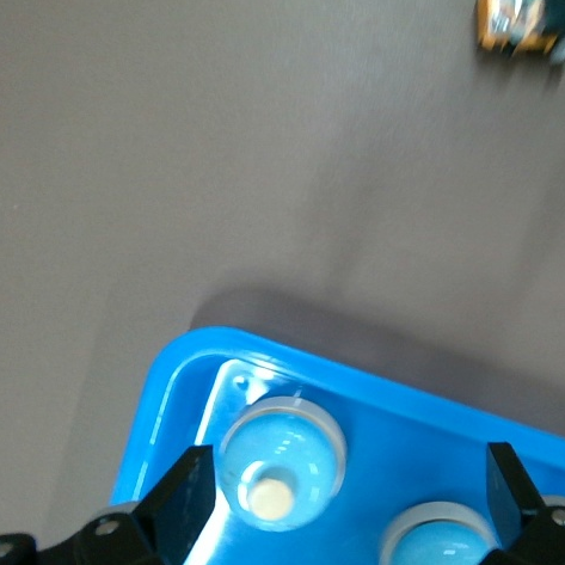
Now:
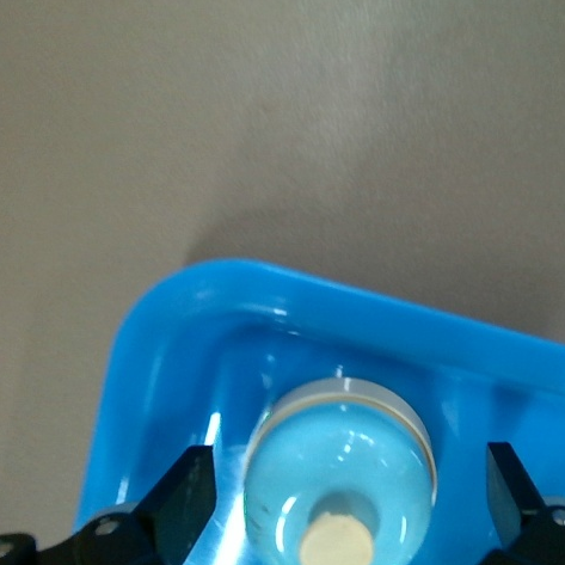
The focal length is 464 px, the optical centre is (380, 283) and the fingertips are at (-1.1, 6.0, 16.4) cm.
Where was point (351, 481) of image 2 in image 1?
[284, 462]
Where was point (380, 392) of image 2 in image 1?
[315, 409]
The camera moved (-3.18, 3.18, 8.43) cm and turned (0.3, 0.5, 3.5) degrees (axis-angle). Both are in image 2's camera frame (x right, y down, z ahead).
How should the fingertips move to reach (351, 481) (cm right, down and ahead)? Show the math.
In image 1: (284, 462)
Lens distortion: small
Corrected for the turn = (284, 462) rotated by (-0.3, -0.5, -3.5) degrees = (291, 471)
Parallax in x = 291 - 351 = -60 px
Pixels from centre = 291 - 380 = -89 px
Depth = (focal length × move right - pixels from centre × move ahead) / parallax = (464 × (-3.18) - (-89) × 8.43) / (-60) = (-1475.52 - (-750.27)) / (-60) = -725.25 / (-60) = 12.1 cm
Right of the camera = (x - centre x) × depth / focal length = (351 - 380) × 12.1 / 464 = -0.8 cm
Down from the camera = (y - centre y) × depth / focal length = (481 - 283) × 12.1 / 464 = 5.2 cm
From the fingertips = (right, down, depth) - fingertips = (-0.8, 5.2, 12.1) - (-1.1, 6.0, 16.4) = (0.3, -0.8, -4.3) cm
If I closed now, would that point be between the fingertips? maybe
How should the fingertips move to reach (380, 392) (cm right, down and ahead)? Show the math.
In image 1: (315, 409)
Lens distortion: small
Corrected for the turn = (315, 409) rotated by (-0.3, -0.5, -3.5) degrees = (319, 416)
Parallax in x = 319 - 380 = -61 px
Pixels from centre = 319 - 380 = -61 px
Depth = (focal length × move right - pixels from centre × move ahead) / parallax = (464 × (-3.18) - (-61) × 8.43) / (-61) = (-1475.52 - (-514.23)) / (-61) = -961.29 / (-61) = 15.8 cm
Right of the camera = (x - centre x) × depth / focal length = (380 - 380) × 15.8 / 464 = 0.0 cm
Down from the camera = (y - centre y) × depth / focal length = (392 - 283) × 15.8 / 464 = 3.7 cm
From the fingertips = (right, down, depth) - fingertips = (0.0, 3.7, 15.8) - (-1.1, 6.0, 16.4) = (1.1, -2.3, -0.6) cm
If I closed now, would that point be between the fingertips? no
